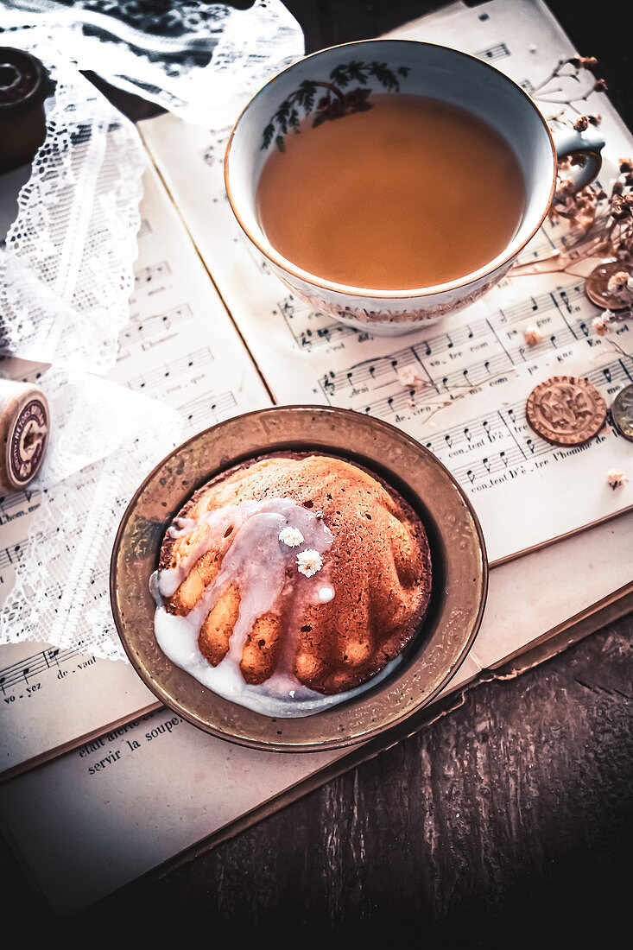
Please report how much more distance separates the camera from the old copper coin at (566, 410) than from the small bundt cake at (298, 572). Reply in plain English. Along the optical axis, the old copper coin at (566, 410) lies beyond the small bundt cake at (298, 572) by 41 mm.
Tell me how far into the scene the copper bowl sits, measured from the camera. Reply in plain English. The depth of the copper bowl is 283 mm.
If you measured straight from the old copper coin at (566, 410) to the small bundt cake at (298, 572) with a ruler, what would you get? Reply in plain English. In the real scene, the old copper coin at (566, 410) and the small bundt cake at (298, 572) are separated by 113 mm, point to point.
